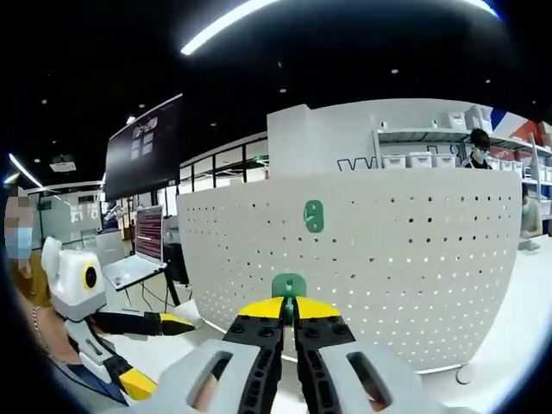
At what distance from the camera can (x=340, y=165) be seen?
256.4cm

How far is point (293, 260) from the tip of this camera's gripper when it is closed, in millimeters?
144

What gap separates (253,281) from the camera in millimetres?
315

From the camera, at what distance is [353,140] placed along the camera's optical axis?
243.7 centimetres

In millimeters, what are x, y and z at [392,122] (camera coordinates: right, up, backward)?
(1572, 1329, -2116)

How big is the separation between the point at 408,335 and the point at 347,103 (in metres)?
3.007

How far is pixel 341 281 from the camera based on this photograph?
23.8 cm

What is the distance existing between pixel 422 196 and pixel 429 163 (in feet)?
6.602

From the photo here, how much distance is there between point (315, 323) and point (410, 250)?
185 millimetres

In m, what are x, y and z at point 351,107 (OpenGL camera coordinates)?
(1.016, 1.632, -2.374)

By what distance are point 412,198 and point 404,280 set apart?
10.9 cm

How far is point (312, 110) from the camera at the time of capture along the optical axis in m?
2.654

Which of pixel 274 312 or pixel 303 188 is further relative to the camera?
pixel 303 188

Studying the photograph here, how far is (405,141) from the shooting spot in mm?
1974

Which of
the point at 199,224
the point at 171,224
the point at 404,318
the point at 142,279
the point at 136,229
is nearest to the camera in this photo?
the point at 404,318

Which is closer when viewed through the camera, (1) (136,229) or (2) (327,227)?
(2) (327,227)

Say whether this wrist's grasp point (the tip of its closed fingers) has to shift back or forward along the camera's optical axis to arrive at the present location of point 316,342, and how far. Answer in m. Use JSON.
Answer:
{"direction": "back", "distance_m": 0.068}

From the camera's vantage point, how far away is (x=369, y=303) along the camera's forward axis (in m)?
0.220

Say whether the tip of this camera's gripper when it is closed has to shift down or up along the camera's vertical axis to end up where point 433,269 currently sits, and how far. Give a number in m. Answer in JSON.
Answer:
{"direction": "down", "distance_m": 0.021}

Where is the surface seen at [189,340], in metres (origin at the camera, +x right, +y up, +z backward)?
(-0.256, -0.339, -0.343)

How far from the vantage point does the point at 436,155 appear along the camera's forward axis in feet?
4.763

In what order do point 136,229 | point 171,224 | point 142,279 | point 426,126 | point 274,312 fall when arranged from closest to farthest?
point 274,312 < point 142,279 < point 136,229 < point 426,126 < point 171,224

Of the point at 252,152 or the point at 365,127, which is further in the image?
the point at 252,152

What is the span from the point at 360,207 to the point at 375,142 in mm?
1985

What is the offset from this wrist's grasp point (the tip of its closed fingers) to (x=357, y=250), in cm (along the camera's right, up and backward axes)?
(8.3, 0.5, -9.6)

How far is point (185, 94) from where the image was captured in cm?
50.9

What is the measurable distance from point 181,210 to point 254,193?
0.245 meters
